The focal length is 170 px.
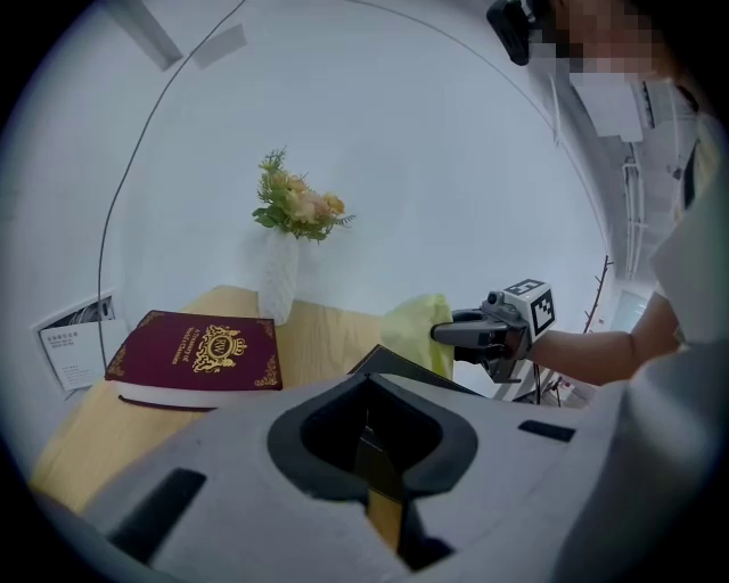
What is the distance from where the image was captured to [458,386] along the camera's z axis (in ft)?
0.580

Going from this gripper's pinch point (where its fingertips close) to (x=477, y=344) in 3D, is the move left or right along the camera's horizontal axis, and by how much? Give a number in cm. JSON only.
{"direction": "right", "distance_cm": 14.6}

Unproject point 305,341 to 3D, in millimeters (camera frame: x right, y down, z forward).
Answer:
(-121, 103, 334)

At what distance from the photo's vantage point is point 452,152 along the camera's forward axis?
46.3 cm

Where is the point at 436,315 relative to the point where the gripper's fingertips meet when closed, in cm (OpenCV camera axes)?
(9.3, -1.8, 11.9)

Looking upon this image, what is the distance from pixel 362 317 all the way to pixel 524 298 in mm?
412

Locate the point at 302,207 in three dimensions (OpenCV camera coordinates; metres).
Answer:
(-0.109, -0.146, 0.274)

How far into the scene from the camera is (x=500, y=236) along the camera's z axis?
591 millimetres

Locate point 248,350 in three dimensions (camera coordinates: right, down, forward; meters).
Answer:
(-0.158, 0.081, 0.201)

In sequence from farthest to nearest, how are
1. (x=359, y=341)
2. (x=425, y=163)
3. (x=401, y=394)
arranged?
(x=425, y=163) > (x=359, y=341) > (x=401, y=394)

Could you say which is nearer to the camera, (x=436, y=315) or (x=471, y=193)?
(x=436, y=315)

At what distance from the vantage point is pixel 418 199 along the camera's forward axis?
0.491m

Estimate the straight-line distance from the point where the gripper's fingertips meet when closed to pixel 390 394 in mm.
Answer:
27

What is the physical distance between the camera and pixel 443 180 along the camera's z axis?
487mm

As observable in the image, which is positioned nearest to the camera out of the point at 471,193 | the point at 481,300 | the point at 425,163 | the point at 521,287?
the point at 521,287

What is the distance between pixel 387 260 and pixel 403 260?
5.4 centimetres

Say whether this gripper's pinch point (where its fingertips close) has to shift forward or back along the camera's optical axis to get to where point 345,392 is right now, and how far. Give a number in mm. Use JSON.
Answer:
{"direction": "back", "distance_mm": 26}

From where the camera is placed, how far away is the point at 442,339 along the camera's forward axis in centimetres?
22.2

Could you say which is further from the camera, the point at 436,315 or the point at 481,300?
the point at 481,300

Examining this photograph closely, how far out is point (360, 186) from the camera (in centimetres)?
44.8

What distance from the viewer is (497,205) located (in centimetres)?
55.1

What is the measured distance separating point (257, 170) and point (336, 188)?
230 millimetres

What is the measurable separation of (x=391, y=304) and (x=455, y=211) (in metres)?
0.395

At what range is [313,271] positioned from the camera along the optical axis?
48.7cm

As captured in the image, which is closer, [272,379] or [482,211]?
[272,379]

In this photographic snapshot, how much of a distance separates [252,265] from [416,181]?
55.5 cm

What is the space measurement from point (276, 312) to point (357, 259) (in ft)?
0.906
